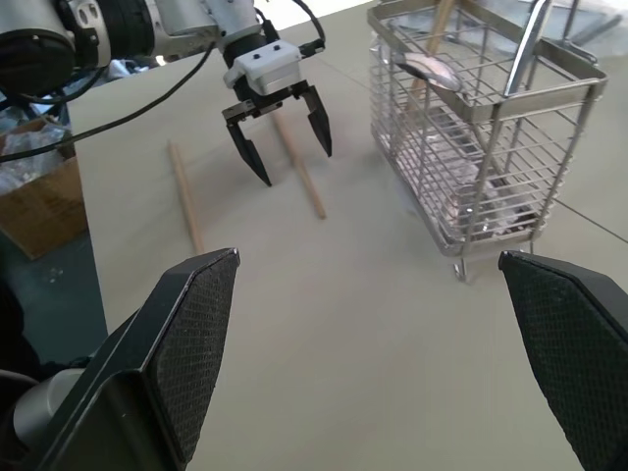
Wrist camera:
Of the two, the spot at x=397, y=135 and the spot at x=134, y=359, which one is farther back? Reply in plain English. The spot at x=397, y=135, by depth.
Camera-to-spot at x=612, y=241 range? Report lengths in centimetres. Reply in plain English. Roughly 30 centimetres.
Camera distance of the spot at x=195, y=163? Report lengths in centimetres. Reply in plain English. Close to 47 centimetres.
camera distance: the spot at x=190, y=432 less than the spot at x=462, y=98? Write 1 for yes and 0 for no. 1
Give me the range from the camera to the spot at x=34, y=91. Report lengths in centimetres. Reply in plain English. Maybe 30 centimetres.
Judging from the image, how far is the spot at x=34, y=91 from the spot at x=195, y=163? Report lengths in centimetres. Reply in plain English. About 19 centimetres, straight-line.
